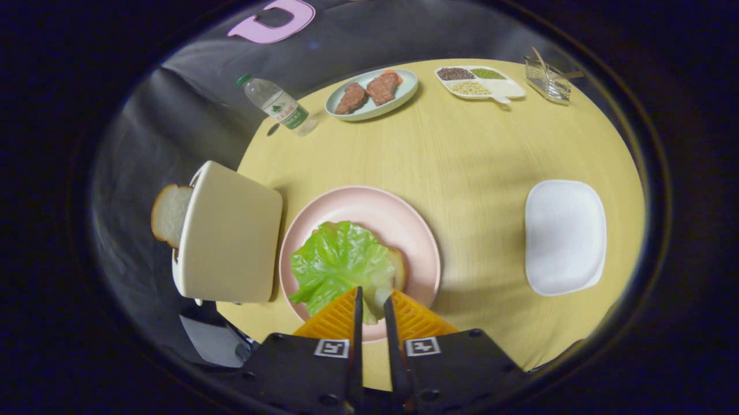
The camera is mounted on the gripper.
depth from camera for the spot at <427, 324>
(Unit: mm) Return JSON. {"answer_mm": 88}
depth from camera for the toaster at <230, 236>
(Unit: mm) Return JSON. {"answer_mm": 207}
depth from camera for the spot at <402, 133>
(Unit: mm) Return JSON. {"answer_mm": 276}
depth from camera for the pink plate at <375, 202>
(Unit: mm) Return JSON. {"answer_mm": 229}
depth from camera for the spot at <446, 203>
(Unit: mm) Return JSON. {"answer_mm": 215}
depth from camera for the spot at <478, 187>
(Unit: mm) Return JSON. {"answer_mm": 204}
